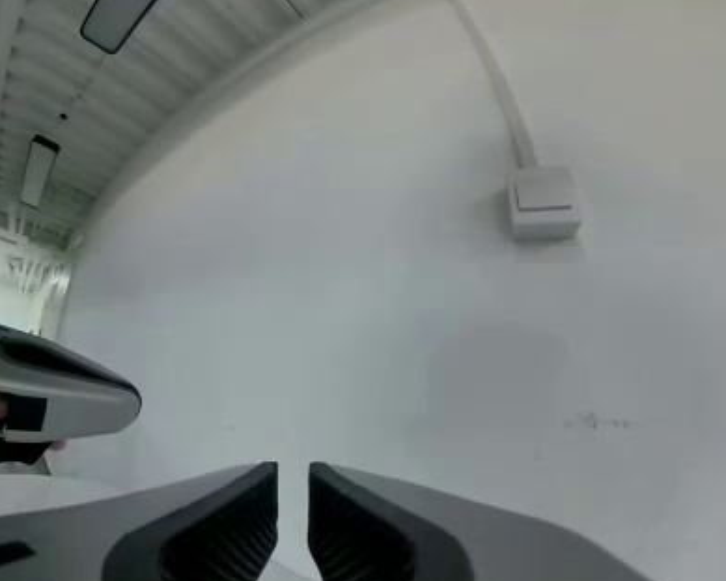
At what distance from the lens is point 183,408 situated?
522mm

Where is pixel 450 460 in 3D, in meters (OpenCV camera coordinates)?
(0.109, 0.191, 0.295)

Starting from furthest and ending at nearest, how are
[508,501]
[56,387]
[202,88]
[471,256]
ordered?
[202,88], [471,256], [508,501], [56,387]

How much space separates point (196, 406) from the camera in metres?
0.502

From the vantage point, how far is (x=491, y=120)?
1.303ft

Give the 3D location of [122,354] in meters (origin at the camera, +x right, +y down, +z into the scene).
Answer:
(-0.832, 0.205, 0.746)

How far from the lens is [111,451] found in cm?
61.9

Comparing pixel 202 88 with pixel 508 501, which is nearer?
pixel 508 501

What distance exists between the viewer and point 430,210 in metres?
0.402

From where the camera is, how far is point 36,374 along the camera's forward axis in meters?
0.075

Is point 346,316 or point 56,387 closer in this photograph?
point 56,387

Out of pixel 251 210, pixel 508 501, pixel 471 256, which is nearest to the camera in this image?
pixel 508 501

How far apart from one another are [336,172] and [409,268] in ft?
0.779

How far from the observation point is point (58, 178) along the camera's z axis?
1662mm

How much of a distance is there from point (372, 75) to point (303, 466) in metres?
0.741

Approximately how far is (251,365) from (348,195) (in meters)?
0.343

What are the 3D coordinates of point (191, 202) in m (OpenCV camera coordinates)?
(-0.509, -0.285, 0.756)

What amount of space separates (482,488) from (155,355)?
0.800m

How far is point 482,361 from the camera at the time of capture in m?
0.318

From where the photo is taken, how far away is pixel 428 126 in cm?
44.3

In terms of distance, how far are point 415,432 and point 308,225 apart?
1.223 feet

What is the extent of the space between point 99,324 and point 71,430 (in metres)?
1.333

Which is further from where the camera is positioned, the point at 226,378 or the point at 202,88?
the point at 202,88
